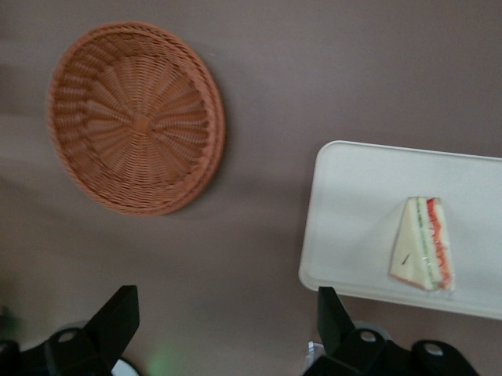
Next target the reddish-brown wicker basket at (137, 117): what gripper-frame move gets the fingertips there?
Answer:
left by 7.0 inches, up by 4.7 inches and forward by 14.5 inches
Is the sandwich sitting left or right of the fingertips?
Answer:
right
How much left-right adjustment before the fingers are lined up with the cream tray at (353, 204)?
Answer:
right by 7.1 inches
